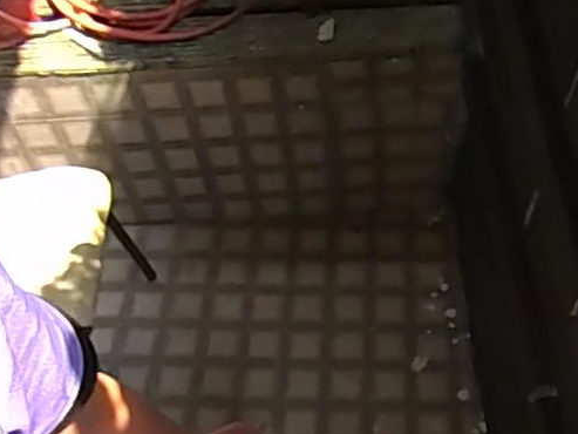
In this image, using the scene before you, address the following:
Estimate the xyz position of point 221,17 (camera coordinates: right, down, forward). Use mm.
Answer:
(-143, -430, 1624)

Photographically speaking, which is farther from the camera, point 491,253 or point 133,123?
point 491,253

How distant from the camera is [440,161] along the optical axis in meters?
1.76

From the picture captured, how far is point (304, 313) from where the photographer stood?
5.783 feet

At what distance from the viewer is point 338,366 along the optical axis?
1694 millimetres

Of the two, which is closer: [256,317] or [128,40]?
[128,40]

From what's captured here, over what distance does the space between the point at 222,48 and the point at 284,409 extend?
814 mm

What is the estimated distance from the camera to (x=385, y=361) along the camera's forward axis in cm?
168.6

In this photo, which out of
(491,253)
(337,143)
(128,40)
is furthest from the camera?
(491,253)

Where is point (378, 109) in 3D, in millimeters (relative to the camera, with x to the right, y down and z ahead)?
(208, -245, 1672)

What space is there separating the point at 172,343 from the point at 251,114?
58.0cm

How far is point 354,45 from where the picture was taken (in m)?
1.60

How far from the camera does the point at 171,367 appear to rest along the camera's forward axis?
1716 mm

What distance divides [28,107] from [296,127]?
57.3cm

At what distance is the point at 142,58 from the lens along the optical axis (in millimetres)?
1571

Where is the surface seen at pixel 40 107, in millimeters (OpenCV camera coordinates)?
(-521, -227, 1594)

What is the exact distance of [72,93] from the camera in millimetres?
1572

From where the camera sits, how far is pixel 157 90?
1578 millimetres

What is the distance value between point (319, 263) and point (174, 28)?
0.65 m

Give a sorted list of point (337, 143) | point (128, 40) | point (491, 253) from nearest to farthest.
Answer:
point (128, 40) < point (337, 143) < point (491, 253)

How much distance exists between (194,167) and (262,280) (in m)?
0.32

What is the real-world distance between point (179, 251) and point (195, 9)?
633 millimetres
